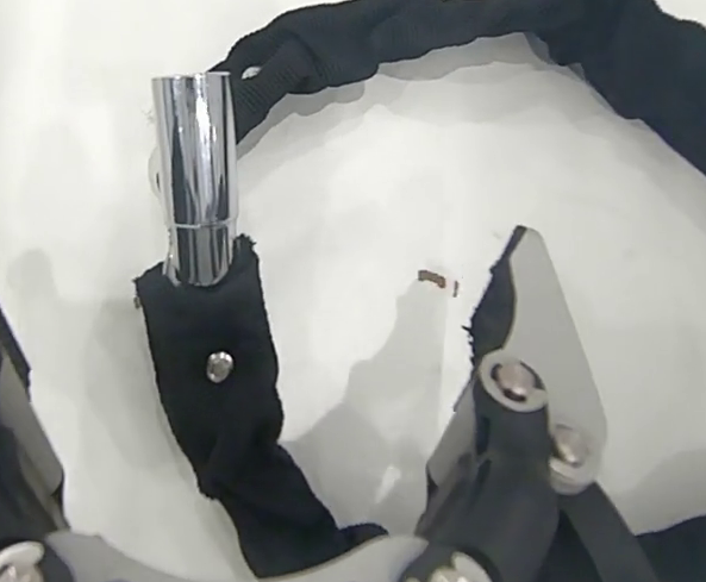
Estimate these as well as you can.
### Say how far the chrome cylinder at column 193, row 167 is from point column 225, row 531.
~8.9 centimetres.

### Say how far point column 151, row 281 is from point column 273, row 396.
~4.0 centimetres.

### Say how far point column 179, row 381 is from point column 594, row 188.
~13.1 centimetres.

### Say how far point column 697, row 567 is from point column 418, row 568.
~11.6 centimetres.

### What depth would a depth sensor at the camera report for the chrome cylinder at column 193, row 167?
~11.9 centimetres.

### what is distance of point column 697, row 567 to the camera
~15.2 centimetres.

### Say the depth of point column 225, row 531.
~14.4 centimetres.

